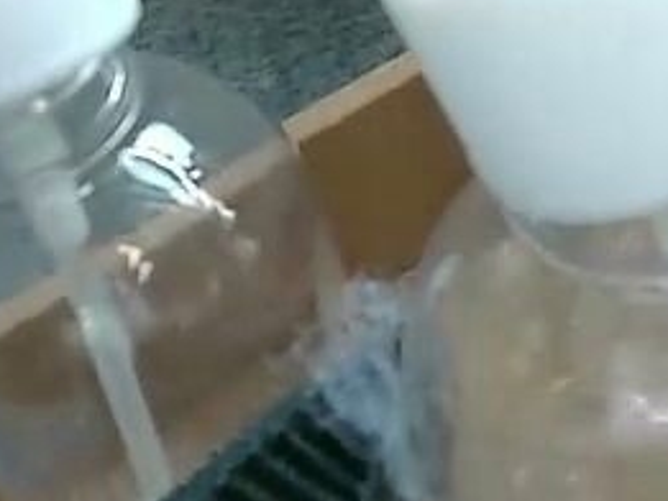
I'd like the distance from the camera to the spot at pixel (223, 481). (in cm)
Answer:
~10.0 cm
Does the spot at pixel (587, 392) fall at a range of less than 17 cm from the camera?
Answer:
Yes
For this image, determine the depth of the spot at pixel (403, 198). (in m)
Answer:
~0.209 m
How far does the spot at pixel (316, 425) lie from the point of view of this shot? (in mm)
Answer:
~105 mm
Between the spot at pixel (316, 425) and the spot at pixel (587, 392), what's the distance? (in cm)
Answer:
~2.8 cm
